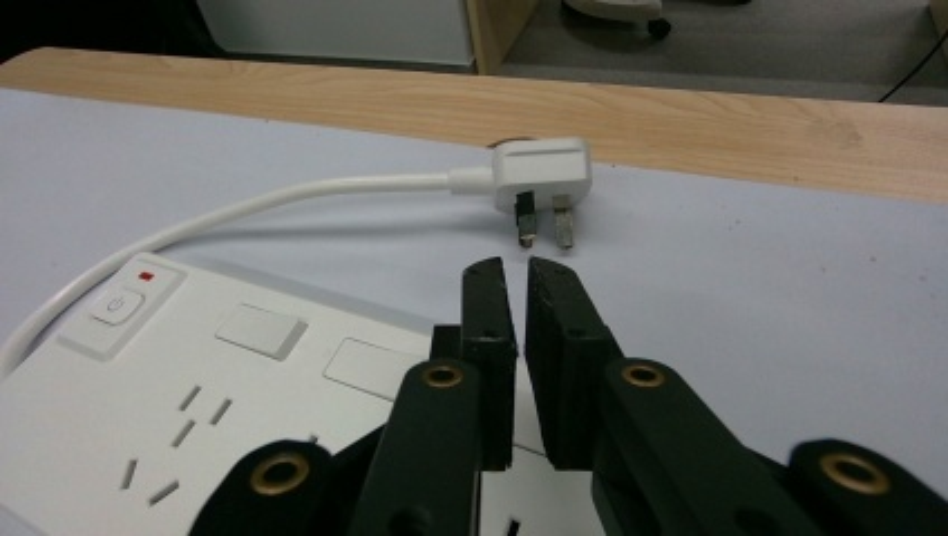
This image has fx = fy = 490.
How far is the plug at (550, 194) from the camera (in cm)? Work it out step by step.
True size ≈ 3.5 cm
Endpoints: (495, 194), (586, 194)
Size in the image = 586 - 495 = 91 px
Depth = focal length * true size / size in the image = 490 * 3.5 / 91 = 18.8 cm
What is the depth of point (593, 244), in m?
0.190
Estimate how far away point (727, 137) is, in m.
0.252
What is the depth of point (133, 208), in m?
0.251
